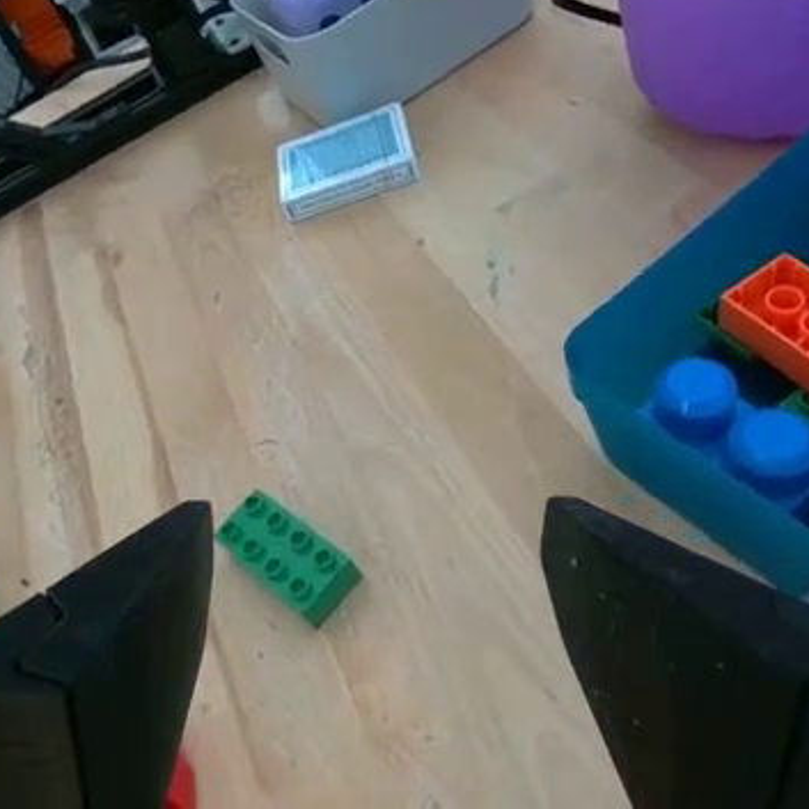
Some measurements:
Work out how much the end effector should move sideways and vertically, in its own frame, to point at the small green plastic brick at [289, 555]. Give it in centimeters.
1.7 centimeters to the left / 12.3 centimeters down.
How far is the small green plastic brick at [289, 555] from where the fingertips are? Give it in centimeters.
22.4 centimeters.
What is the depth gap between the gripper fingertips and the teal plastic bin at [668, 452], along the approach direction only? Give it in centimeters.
13.8 centimeters.
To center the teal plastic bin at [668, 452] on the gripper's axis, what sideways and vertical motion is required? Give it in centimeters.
11.6 centimeters to the right / 5.1 centimeters down.
